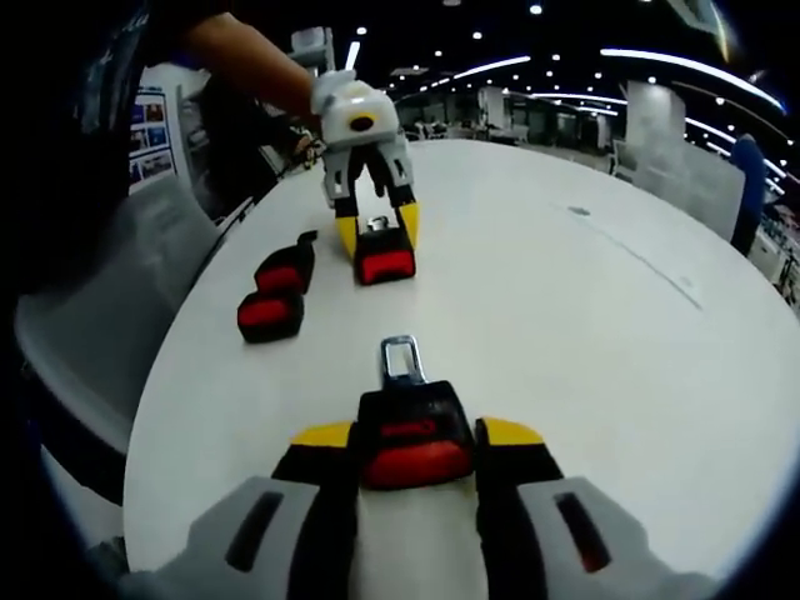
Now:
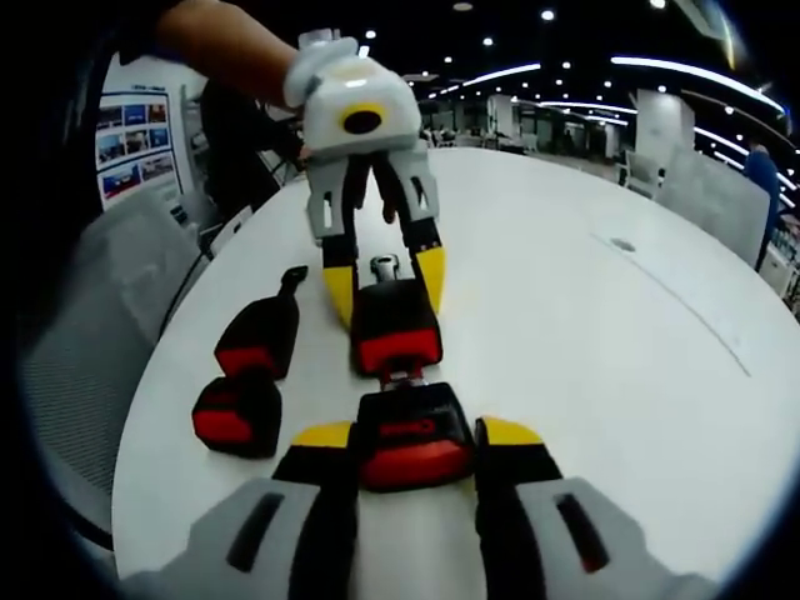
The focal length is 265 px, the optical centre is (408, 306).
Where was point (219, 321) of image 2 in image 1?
[246, 272]
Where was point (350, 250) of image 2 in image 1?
[354, 208]
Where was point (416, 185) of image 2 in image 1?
[398, 164]
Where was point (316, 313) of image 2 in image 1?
[328, 256]
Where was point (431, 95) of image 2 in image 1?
[422, 88]
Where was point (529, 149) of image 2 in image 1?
[519, 140]
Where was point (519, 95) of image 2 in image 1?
[510, 87]
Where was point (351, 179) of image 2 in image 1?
[353, 162]
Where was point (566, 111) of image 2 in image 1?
[558, 103]
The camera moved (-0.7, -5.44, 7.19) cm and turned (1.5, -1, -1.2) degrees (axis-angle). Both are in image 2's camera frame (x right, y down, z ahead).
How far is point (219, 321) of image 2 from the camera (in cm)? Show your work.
Match in image 1: (246, 272)
Lens distortion: too large to triangulate
Estimated depth ≈ 21.4 cm
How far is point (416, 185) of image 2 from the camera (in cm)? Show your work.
Match in image 1: (398, 164)
Lens distortion: too large to triangulate
Estimated depth ≈ 17.3 cm
